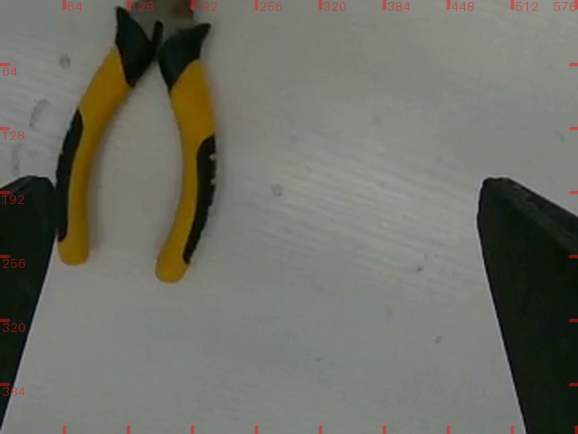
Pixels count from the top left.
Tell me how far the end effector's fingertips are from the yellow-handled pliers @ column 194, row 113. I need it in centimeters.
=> The yellow-handled pliers @ column 194, row 113 sits 10.6 cm from the gripper's fingertips.
